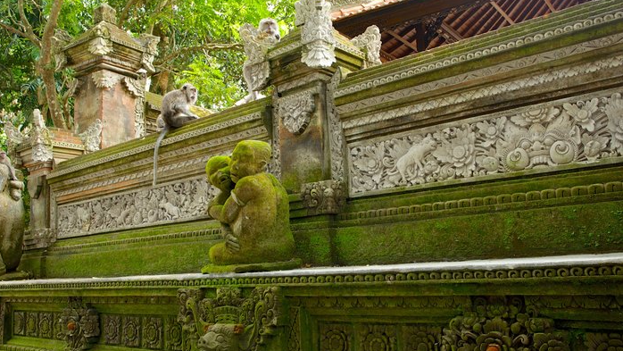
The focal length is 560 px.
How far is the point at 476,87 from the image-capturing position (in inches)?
154

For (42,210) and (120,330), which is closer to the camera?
(120,330)

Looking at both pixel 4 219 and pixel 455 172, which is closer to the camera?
pixel 455 172

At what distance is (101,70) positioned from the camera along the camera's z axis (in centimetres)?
860

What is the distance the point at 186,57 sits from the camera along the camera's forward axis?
13691 mm

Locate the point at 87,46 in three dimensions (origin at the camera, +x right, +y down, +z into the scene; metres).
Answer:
(-3.42, -1.96, 8.56)

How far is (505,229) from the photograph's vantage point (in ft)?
11.8

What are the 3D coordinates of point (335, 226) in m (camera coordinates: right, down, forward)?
(0.19, 0.41, 4.46)

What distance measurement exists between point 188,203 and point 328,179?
1.92 m

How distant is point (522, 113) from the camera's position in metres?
3.70

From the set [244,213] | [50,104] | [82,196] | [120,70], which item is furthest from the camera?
[50,104]

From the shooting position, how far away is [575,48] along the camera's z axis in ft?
11.4

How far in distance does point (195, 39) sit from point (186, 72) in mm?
870

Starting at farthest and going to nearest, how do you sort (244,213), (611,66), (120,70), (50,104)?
(50,104)
(120,70)
(244,213)
(611,66)

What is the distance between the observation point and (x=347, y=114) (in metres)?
4.61

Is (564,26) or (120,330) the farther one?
(120,330)

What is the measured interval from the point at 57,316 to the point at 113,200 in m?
1.52

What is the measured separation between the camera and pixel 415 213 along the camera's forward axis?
4037 mm

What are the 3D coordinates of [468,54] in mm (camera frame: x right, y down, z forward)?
(1110, -859, 3908)

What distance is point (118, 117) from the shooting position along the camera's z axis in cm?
873

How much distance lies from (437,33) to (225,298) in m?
6.09

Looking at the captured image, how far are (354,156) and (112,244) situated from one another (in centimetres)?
349

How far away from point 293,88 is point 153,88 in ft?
32.0
